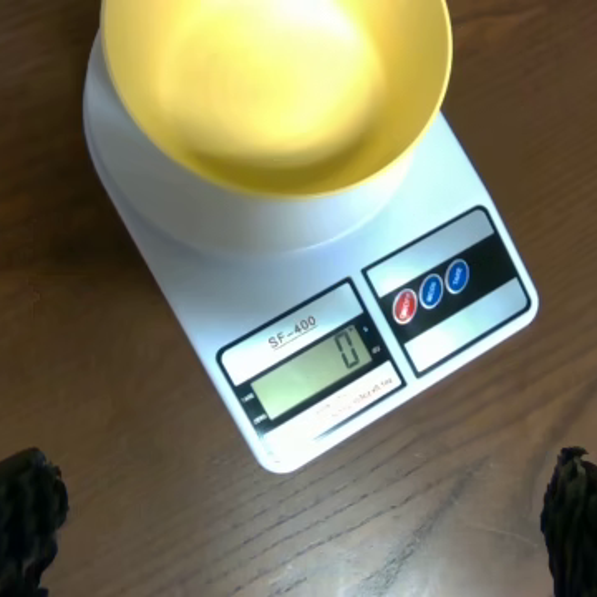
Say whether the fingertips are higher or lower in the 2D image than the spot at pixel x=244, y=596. higher
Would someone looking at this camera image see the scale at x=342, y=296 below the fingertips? no
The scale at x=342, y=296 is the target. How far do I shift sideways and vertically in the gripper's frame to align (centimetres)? right: 1.4 centimetres; down: 3.1 centimetres
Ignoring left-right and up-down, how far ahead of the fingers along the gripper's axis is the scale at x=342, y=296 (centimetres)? roughly 14.2 centimetres
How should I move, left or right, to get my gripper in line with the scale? right
